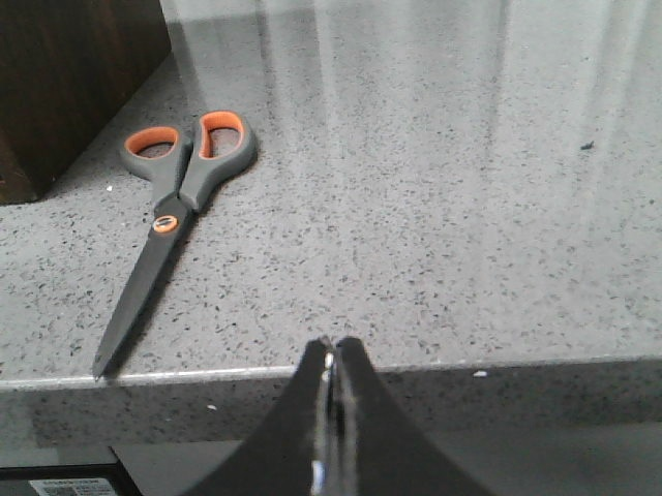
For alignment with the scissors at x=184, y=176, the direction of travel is left.
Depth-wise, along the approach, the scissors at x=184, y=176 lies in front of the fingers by 17 cm.
